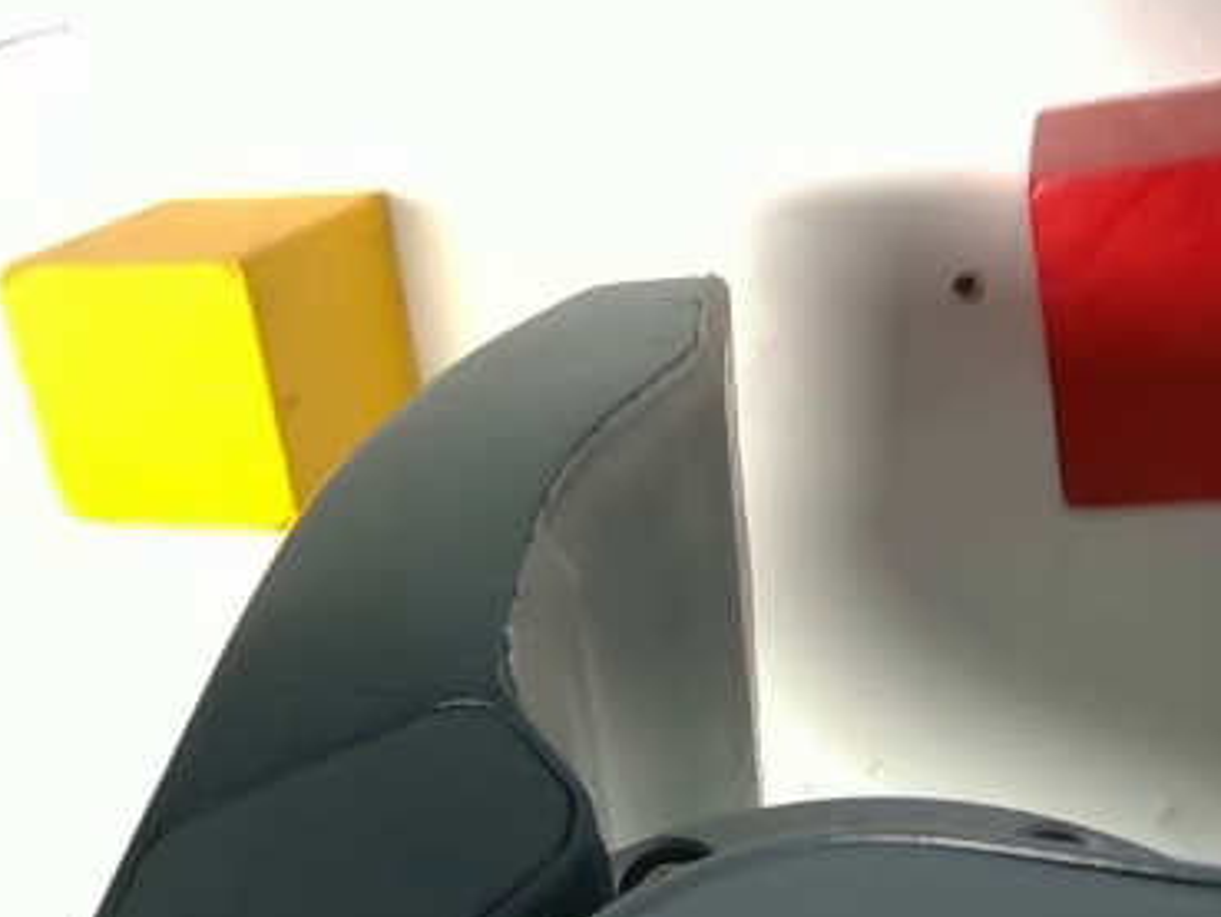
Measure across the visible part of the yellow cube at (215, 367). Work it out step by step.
Actual span: about 5.6 cm
Endpoints: (29, 398), (411, 335)
Span in pixels = sqrt((411 - 29)^2 + (398 - 335)^2) = 387 px
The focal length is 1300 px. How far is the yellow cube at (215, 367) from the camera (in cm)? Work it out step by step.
Depth = focal length * actual span / span in pixels = 1300 * 5.6 / 387 = 18.8 cm
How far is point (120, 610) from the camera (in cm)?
25.3
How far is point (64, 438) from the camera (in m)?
0.185
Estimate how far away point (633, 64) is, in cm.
18.5
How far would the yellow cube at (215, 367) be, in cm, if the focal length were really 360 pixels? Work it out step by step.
Depth = focal length * actual span / span in pixels = 360 * 5.6 / 387 = 5.2 cm
